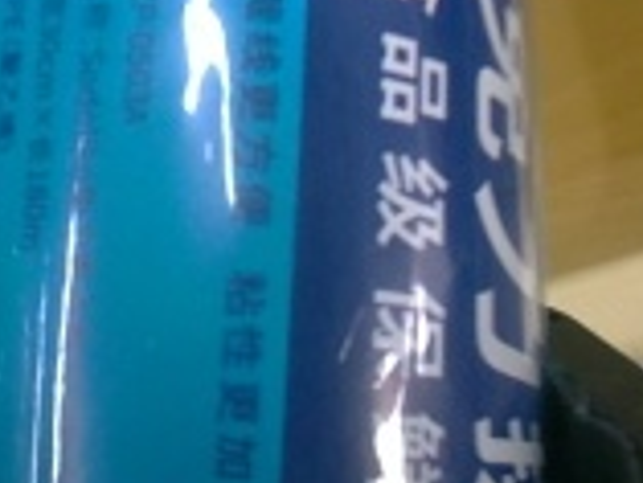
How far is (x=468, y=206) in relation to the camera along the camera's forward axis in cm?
7.5

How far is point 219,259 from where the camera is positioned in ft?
0.21

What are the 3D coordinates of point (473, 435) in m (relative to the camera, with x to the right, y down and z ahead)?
(0.011, 0.015, 0.073)

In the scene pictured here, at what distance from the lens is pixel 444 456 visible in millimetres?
71

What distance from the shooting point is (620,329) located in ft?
0.43

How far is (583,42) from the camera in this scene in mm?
178

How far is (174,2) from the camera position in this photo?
2.62 inches

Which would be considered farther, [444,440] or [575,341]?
[575,341]

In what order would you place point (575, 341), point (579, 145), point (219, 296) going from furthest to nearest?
point (579, 145) → point (575, 341) → point (219, 296)

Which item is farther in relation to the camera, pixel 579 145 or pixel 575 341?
pixel 579 145

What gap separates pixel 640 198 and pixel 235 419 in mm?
116

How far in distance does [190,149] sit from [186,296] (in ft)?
0.04

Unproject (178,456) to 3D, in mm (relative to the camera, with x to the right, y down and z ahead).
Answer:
(-10, 16, 63)

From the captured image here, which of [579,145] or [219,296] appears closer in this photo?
[219,296]

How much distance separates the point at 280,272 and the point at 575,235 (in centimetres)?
11.3

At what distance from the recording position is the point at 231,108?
0.07 meters

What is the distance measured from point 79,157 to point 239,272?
1.5 cm

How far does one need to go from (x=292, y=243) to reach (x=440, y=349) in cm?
1.4

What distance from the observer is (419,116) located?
0.238ft

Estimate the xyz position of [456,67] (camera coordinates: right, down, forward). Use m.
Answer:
(0.010, -0.014, 0.076)

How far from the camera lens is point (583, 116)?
0.598 ft

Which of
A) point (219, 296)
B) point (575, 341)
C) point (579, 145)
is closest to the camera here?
point (219, 296)

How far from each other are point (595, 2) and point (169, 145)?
126mm
